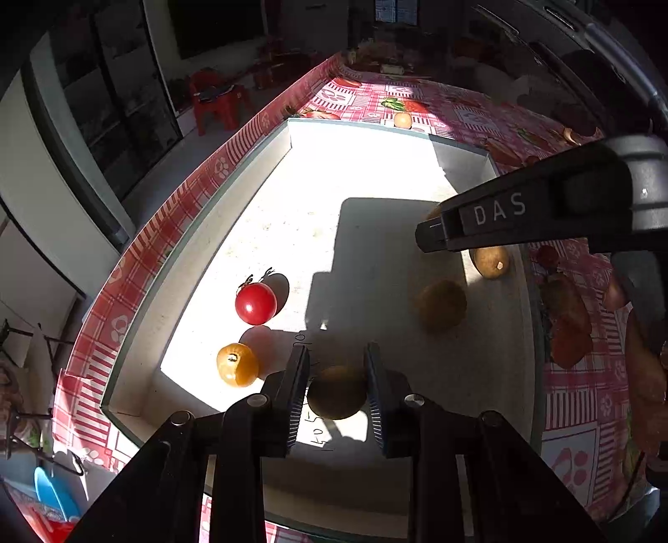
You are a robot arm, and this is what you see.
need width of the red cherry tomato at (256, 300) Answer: 0.9 in.
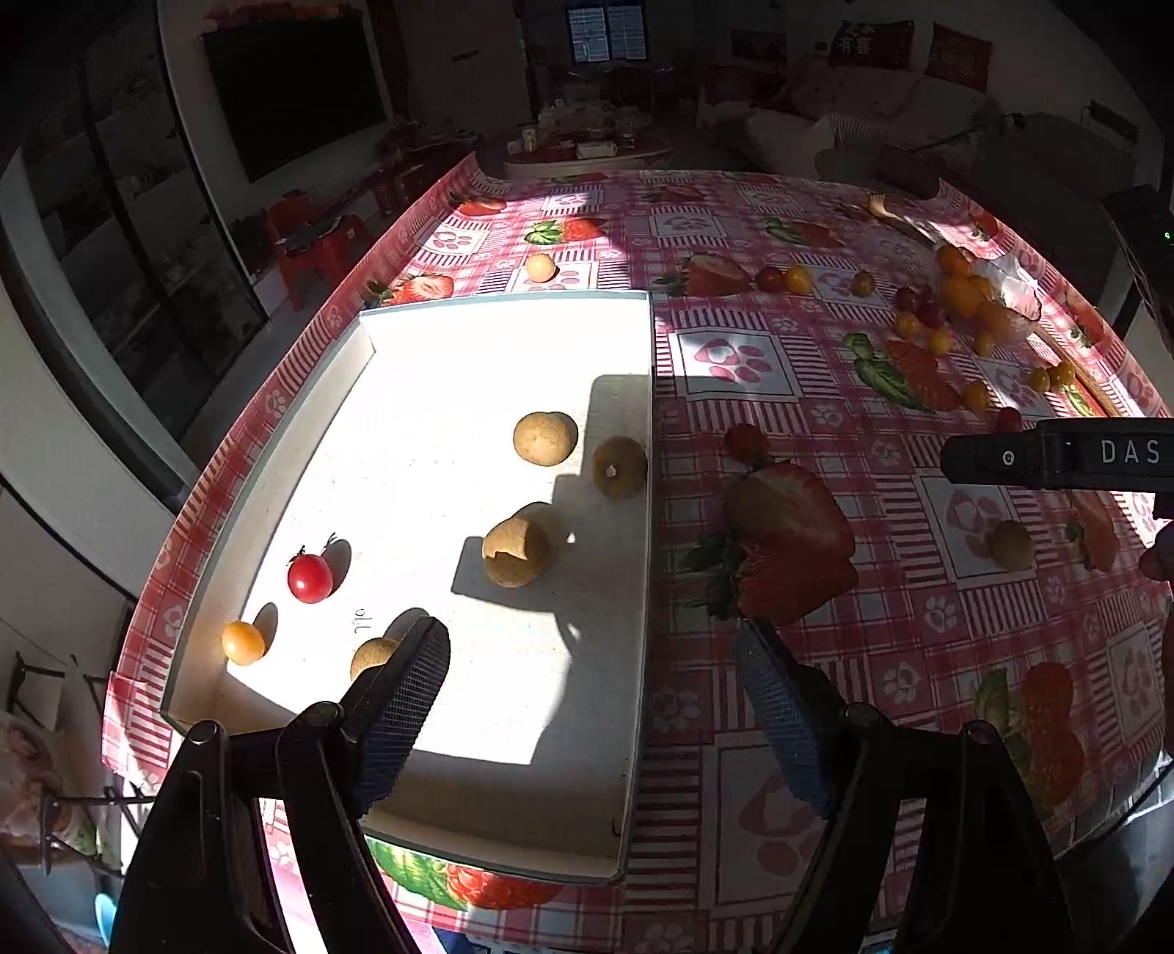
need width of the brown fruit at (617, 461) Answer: 0.9 in.
